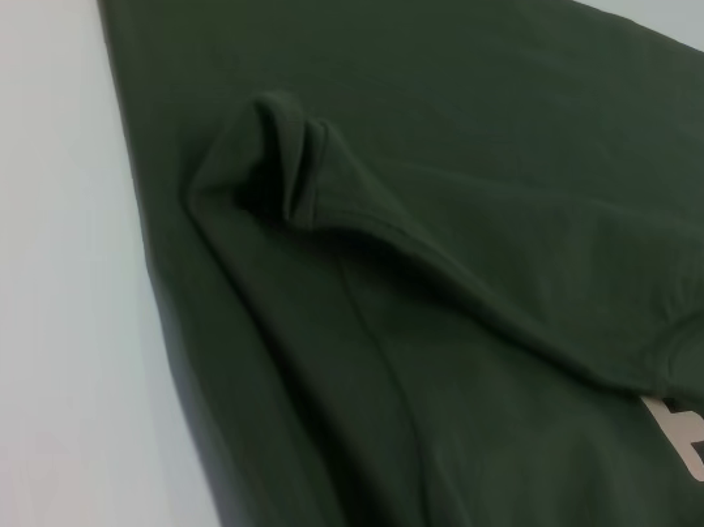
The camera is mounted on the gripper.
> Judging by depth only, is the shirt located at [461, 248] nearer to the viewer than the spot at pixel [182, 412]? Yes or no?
No
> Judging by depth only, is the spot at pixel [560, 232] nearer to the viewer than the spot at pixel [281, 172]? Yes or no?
No
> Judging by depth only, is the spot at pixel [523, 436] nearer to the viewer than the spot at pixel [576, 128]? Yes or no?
Yes
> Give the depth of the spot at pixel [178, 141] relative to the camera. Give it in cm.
~26.7 centimeters
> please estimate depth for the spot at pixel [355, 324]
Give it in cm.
~25.5 centimeters
